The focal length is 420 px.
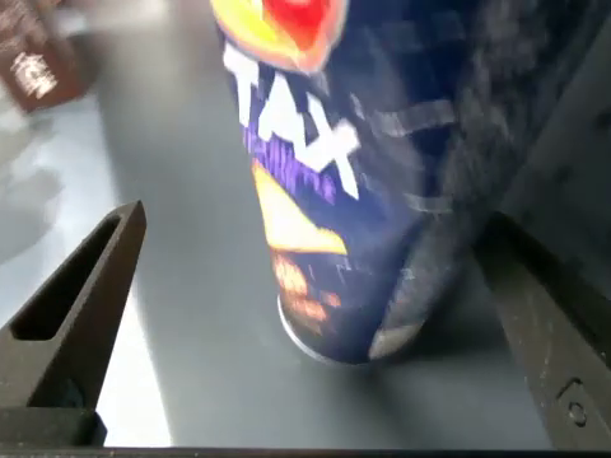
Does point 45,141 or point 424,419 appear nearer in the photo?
point 424,419

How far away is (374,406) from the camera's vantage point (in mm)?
180

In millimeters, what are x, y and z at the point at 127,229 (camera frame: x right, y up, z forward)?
(-46, 0, 106)

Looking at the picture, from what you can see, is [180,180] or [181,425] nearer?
[181,425]

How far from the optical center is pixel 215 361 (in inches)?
7.53

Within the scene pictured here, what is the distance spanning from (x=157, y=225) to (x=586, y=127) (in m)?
0.20

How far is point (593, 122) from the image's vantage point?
136 mm

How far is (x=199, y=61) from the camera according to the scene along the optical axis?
30.7cm

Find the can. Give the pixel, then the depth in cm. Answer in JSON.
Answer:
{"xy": [344, 191], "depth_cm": 8.3}

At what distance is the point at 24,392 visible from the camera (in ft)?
0.21

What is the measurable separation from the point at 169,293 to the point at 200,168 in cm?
8.2

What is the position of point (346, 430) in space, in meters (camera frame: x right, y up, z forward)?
(0.017, -0.085, 0.176)

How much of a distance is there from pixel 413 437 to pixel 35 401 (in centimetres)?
15.2

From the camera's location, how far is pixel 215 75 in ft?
0.98

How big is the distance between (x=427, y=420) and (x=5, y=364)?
160 millimetres

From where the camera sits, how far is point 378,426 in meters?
0.18

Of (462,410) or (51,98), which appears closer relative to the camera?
(462,410)

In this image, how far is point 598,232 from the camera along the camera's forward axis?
5.82 inches
